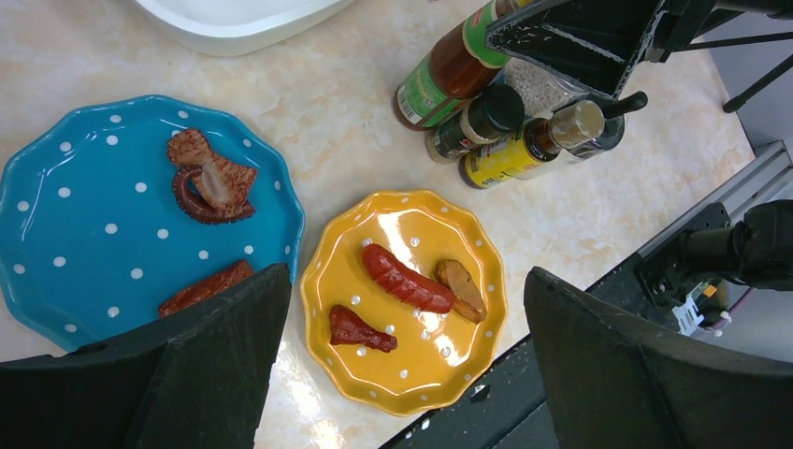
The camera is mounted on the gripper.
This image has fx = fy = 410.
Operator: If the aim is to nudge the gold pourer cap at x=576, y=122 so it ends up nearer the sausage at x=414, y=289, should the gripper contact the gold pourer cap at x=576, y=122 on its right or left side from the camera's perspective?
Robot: right
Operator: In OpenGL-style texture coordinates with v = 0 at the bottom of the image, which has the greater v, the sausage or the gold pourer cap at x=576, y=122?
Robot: the gold pourer cap
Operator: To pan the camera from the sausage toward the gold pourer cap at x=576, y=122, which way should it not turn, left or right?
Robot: left
